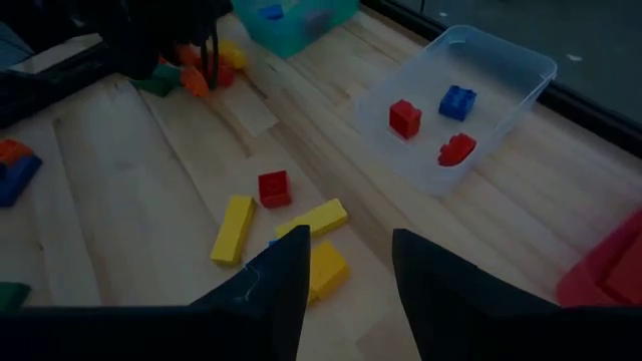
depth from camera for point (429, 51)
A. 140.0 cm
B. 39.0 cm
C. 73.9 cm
B
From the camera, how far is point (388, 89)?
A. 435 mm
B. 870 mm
A
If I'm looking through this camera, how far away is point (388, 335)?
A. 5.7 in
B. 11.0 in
B
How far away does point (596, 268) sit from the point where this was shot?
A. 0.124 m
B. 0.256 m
B
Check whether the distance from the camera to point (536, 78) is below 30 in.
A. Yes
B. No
A
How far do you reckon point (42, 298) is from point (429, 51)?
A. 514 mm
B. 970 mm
A
